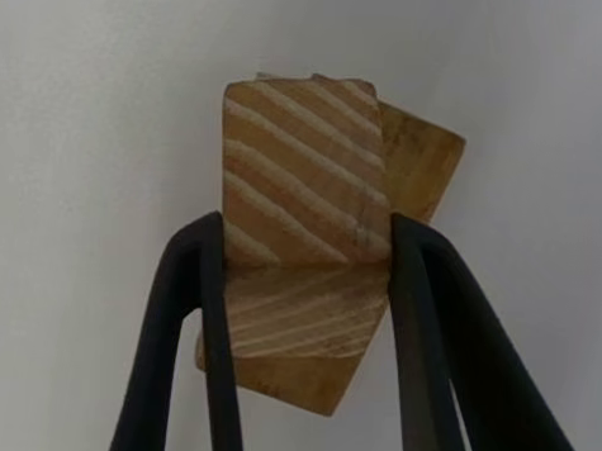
Distance of the rectangular building blocks near (304, 172) relative to the arched building blocks near (304, 349)? (in inches)
Answer: 1.3 inches
What is the distance between the camera and the arched building blocks near (304, 349)? (in inches)
Answer: 5.6 inches
What depth would a depth sensor at the camera report for the rectangular building blocks near (304, 172)? (in inches)
Answer: 5.0 inches
Judging by depth only, is the point at (535, 423) nearer to the viewer than the point at (307, 28)? Yes or no?
Answer: yes
